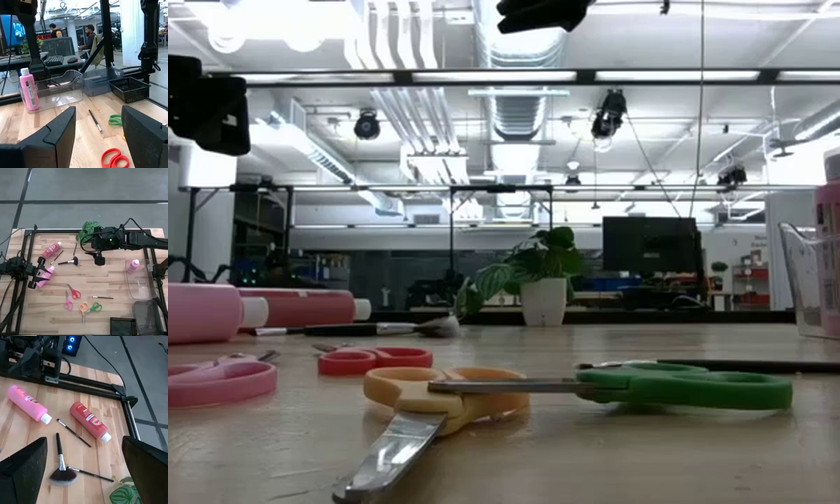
Measured sideways from the fingers, the position of the fan brush at (63, 475) is 3.9 cm left.
The forward distance from the fingertips along the gripper's pointing direction to the fan brush at (63, 475) is 22.0 cm.
From the hand camera's perspective, the fan brush at (63, 475) is offset from the gripper centerline by 21.8 cm down.
